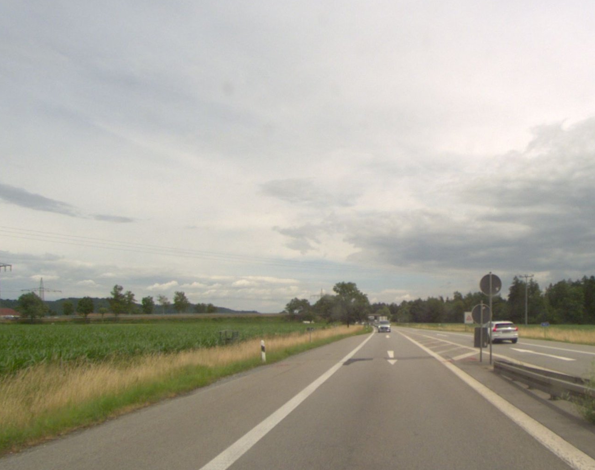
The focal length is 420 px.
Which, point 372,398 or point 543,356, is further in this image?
point 543,356

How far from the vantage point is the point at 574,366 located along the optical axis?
12.1 meters

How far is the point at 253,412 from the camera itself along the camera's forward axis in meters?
8.14

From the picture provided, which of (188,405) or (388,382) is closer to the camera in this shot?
(188,405)

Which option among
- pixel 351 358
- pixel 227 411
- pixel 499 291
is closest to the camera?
pixel 227 411

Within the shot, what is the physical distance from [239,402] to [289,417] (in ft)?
7.48

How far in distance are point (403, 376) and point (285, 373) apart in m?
4.39

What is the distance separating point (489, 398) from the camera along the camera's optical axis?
7.76m

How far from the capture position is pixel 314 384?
36.7 feet

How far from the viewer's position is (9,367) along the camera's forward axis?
18.1 m

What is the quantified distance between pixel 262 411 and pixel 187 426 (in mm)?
1464

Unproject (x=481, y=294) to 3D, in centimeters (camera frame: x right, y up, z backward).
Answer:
(614, -185, -1316)

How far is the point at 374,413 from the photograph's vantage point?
7198 millimetres

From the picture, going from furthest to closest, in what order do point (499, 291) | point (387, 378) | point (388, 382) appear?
point (499, 291), point (387, 378), point (388, 382)

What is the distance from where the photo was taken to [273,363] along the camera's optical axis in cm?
1785

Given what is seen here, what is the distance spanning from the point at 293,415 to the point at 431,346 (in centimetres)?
1996

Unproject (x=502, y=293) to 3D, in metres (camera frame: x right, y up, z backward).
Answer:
(6.87, -1.82, -13.14)

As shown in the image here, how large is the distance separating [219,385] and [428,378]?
6.01 meters

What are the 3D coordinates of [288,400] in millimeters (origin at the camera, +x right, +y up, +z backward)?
(-213, -3590, -9054)

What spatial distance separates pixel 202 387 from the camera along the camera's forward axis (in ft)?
37.0

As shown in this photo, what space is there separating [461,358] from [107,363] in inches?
605

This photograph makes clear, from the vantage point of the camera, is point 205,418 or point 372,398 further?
point 372,398

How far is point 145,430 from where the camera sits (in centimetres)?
721
